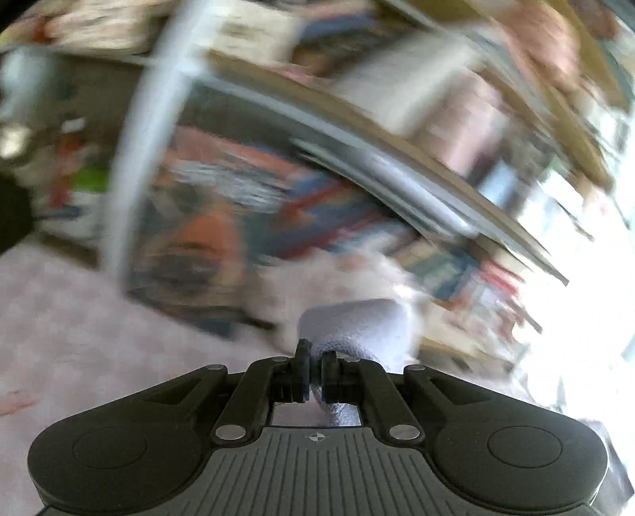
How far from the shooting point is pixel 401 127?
0.350m

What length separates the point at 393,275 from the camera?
0.375 meters

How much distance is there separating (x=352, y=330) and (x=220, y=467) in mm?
128

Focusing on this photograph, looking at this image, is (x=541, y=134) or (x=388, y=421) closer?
(x=388, y=421)

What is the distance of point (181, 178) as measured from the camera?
322 millimetres

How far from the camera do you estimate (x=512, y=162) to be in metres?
0.419

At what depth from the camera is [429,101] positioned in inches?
13.53

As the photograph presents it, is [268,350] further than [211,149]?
Yes

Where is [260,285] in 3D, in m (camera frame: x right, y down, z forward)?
(-0.080, 0.017, 0.406)

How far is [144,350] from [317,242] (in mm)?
314

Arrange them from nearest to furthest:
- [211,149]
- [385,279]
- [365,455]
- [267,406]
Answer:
1. [365,455]
2. [267,406]
3. [211,149]
4. [385,279]

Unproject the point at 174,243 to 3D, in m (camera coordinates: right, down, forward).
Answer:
(-0.178, -0.038, 0.336)

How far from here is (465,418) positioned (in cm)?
6.0

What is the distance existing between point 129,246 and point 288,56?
343 millimetres

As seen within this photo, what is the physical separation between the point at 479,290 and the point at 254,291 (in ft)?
1.598

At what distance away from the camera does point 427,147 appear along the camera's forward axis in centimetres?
37.6

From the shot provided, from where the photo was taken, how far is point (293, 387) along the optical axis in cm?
9.5
